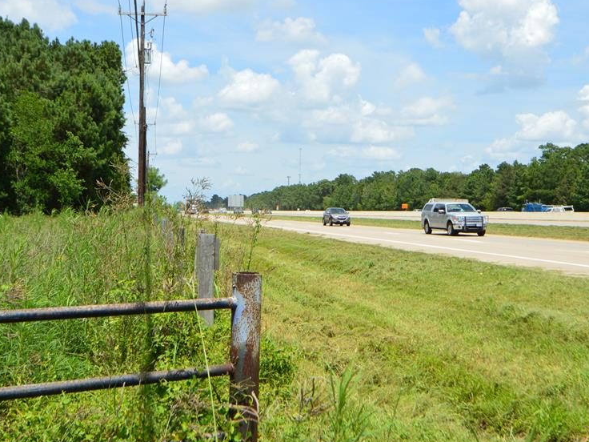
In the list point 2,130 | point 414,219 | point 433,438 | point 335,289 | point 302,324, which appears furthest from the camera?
point 414,219

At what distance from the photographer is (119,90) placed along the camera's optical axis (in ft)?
215

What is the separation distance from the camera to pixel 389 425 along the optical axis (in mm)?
4627

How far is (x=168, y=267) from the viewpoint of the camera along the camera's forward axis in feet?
20.3

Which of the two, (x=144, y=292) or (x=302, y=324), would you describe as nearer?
(x=144, y=292)

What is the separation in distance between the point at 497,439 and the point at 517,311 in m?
4.85

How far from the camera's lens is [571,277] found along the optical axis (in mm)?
13253

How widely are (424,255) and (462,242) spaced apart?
9447mm

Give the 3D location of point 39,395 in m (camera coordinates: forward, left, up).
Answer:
(3.15, 1.22, -0.83)

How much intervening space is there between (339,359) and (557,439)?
2.65 metres

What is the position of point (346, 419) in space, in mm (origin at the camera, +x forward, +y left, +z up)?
(3825, -306, -1162)

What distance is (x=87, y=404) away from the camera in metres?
3.93

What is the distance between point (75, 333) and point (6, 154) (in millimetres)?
42185

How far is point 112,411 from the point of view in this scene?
11.7 ft

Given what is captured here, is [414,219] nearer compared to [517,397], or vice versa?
[517,397]

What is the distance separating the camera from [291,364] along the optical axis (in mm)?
5900

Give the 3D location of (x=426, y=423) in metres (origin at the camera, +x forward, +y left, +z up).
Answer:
(5.03, -1.02, -1.56)

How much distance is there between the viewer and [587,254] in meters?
20.0

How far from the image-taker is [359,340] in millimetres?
8072

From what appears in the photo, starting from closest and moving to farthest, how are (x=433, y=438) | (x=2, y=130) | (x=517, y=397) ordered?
(x=433, y=438)
(x=517, y=397)
(x=2, y=130)

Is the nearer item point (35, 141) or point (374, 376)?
point (374, 376)

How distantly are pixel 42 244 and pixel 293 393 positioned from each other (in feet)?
14.3

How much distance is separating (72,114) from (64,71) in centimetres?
2244
